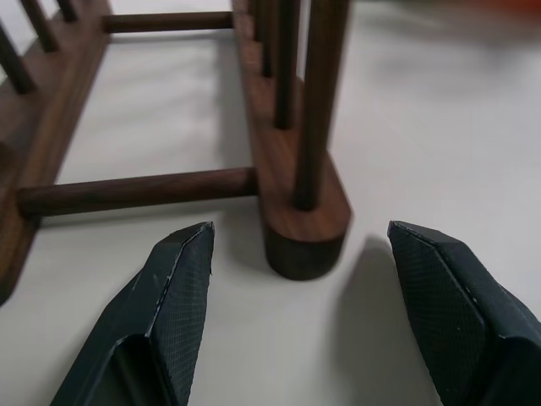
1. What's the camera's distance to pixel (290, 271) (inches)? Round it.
~4 inches
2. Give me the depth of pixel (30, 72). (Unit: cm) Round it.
~15 centimeters
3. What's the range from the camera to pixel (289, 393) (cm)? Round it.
~8 centimeters
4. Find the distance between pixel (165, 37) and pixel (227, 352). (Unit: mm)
~205 millimeters
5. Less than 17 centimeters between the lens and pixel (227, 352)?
yes
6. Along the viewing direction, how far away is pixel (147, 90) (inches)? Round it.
~7 inches
